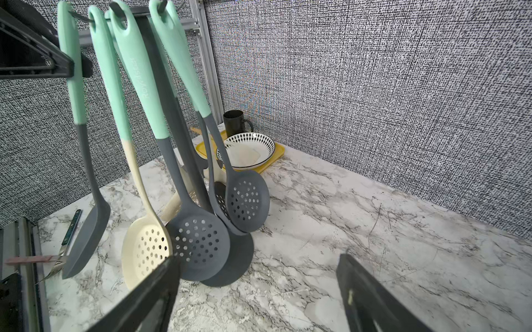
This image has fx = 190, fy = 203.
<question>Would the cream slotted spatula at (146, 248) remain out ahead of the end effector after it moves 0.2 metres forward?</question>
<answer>no</answer>
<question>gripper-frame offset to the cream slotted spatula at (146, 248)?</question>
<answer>left by 6.3 inches, down by 5.1 inches, forward by 4.7 inches</answer>
